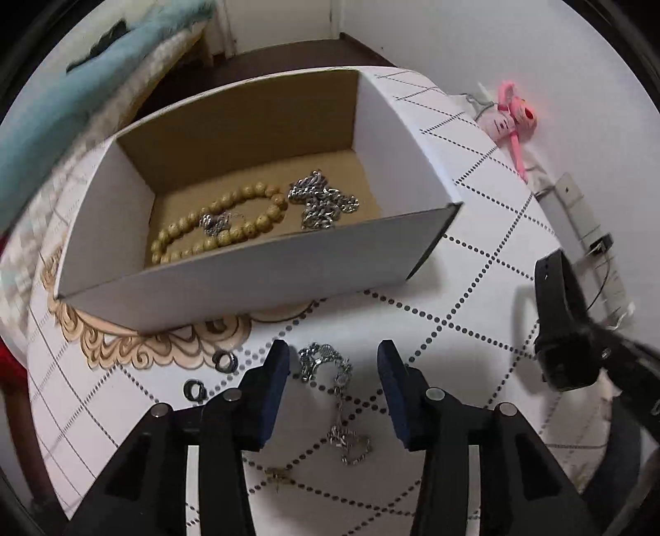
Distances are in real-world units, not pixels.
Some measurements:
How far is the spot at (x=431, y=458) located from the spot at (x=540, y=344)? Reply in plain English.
82 mm
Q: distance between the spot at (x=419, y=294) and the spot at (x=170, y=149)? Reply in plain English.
Close to 195 mm.
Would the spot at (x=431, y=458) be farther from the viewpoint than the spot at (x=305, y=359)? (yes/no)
No
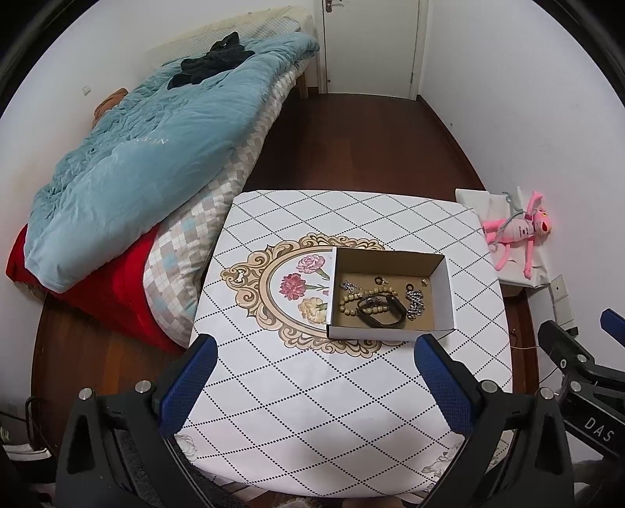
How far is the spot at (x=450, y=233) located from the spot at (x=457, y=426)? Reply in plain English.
464 mm
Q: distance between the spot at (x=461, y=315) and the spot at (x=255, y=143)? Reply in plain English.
Close to 722 mm.
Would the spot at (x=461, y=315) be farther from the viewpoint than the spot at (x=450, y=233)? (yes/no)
No
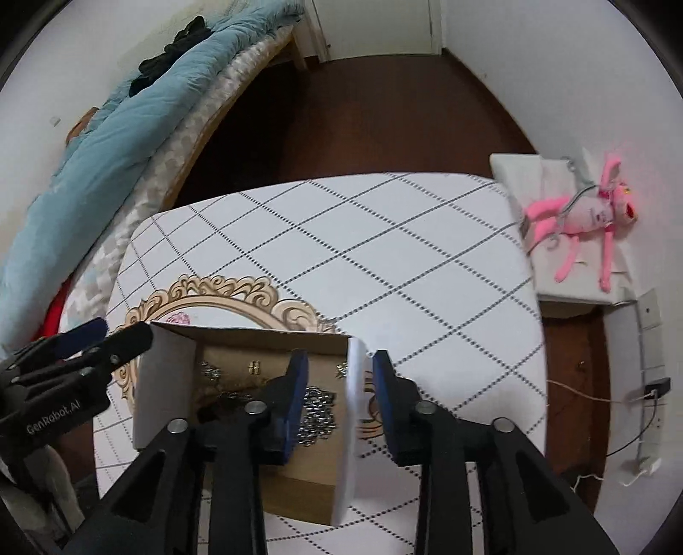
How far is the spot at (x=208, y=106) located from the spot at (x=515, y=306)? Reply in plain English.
842 mm
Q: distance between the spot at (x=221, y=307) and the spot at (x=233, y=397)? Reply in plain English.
Close to 97 mm.
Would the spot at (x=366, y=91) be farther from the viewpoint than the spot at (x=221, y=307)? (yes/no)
Yes
